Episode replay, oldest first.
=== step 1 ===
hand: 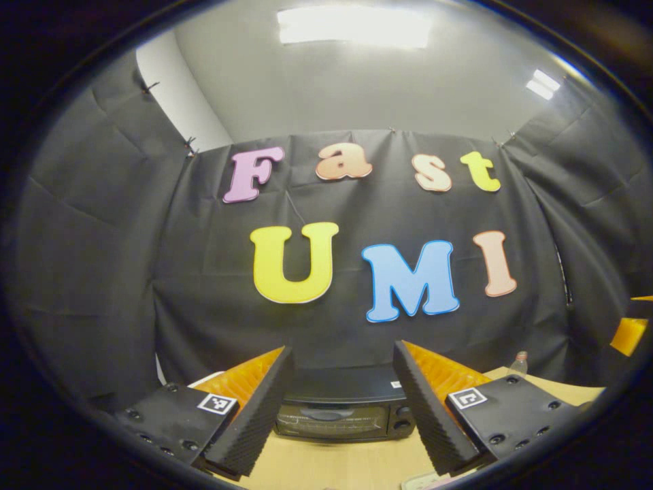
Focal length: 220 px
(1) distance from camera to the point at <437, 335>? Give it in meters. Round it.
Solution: 0.67
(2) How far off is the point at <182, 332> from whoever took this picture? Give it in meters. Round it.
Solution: 0.72
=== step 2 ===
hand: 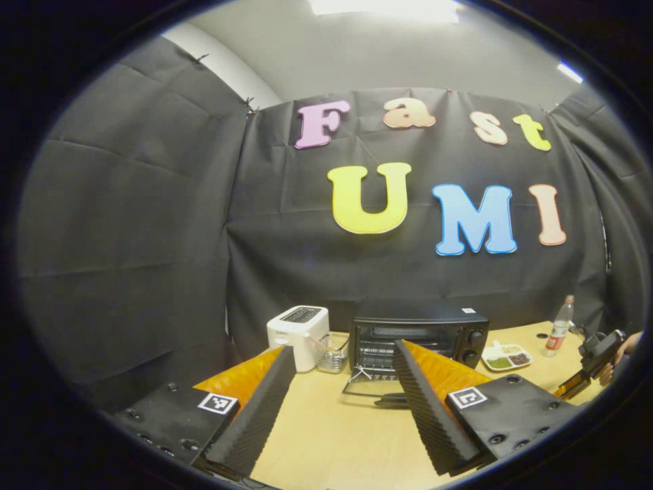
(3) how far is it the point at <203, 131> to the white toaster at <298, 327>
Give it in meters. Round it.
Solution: 1.06
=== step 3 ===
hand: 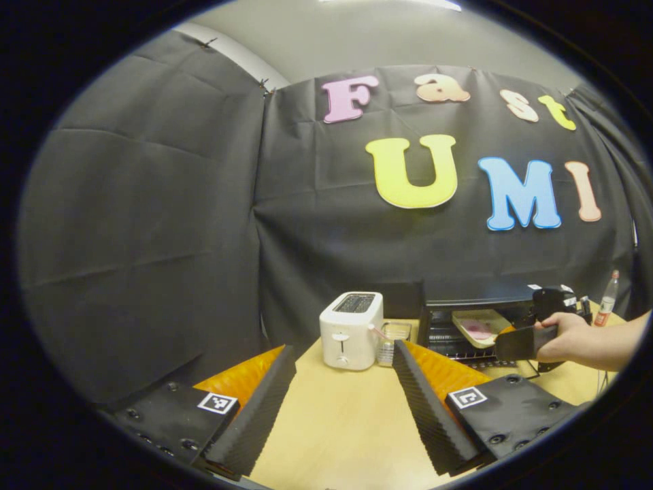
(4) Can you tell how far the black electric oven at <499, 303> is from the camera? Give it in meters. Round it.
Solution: 0.35
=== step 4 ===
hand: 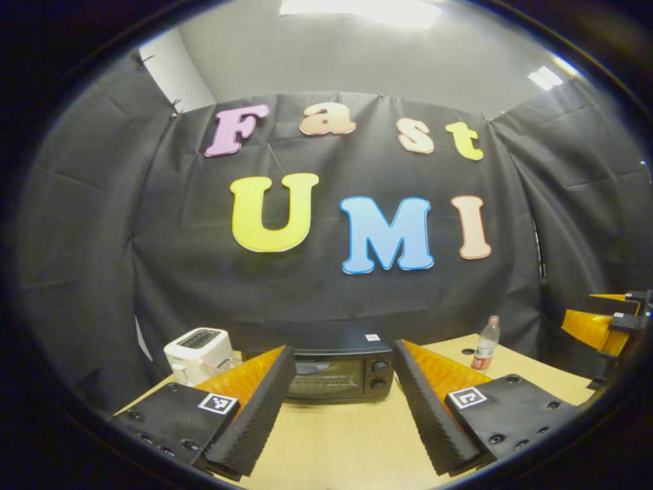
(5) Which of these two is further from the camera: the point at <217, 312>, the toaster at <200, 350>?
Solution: point at <217, 312>
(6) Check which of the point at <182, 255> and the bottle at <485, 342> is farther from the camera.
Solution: point at <182, 255>
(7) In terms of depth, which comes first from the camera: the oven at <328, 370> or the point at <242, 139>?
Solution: oven at <328, 370>
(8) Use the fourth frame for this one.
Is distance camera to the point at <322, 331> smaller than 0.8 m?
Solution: yes
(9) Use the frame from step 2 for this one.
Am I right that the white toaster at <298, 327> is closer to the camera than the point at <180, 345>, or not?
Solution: yes
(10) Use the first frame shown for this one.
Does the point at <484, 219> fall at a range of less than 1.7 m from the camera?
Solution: yes
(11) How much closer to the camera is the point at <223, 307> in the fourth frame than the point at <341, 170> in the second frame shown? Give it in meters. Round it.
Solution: 0.14
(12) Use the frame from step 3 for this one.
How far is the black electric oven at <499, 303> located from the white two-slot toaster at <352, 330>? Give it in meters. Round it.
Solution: 0.35
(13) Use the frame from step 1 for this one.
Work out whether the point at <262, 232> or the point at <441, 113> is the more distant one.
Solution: point at <441, 113>
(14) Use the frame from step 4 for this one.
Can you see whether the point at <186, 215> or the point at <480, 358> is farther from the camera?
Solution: point at <186, 215>
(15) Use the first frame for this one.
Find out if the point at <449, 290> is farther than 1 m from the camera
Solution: no
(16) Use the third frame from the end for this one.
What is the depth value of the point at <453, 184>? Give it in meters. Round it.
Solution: 0.77
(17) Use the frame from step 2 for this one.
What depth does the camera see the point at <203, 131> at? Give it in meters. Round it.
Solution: 0.81
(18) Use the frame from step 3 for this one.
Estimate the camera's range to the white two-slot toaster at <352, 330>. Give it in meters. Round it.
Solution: 0.46
